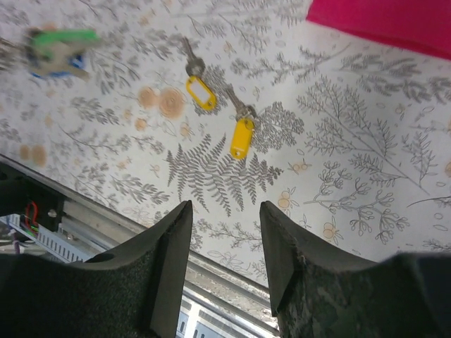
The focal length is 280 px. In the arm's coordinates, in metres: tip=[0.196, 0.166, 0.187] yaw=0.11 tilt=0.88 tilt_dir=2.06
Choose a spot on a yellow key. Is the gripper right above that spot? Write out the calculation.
Yellow key: pixel (243, 133)
Spot straight below the gripper: (293, 177)
Offset right in the image ≈ -0.057 m
Offset up in the image ≈ 0.051 m
Image right, in the arm's axes = (cos(yaw), sin(yaw)) = (cos(0.11), sin(0.11)) = (0.994, 0.110)
Image up, in the arm's axes = (-sin(yaw), cos(yaw)) = (-0.110, 0.994)
Move = offset right × image right + offset up × image up = -0.057 × (0.994, 0.110) + 0.051 × (-0.110, 0.994) = (-0.062, 0.044) m
New position = tip + move = (0.196, 0.166) + (-0.062, 0.044) = (0.134, 0.210) m
Length of the move = √((-0.062)² + 0.044²) = 0.076 m
Lined up (within 0.02 m)? 0.076 ≥ 0.02, so no
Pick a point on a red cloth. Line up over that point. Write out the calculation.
Red cloth: pixel (414, 24)
Spot straight below the gripper: (293, 177)
Offset right in the image ≈ 0.107 m
Offset up in the image ≈ 0.137 m
Image right, in the arm's axes = (cos(yaw), sin(yaw)) = (cos(0.11), sin(0.11)) = (0.994, 0.110)
Image up, in the arm's axes = (-sin(yaw), cos(yaw)) = (-0.110, 0.994)
Move = offset right × image right + offset up × image up = 0.107 × (0.994, 0.110) + 0.137 × (-0.110, 0.994) = (0.091, 0.148) m
New position = tip + move = (0.196, 0.166) + (0.091, 0.148) = (0.287, 0.314) m
Length of the move = √(0.091² + 0.148²) = 0.174 m
Lined up to begin with (within 0.02 m)? 0.174 ≥ 0.02, so no
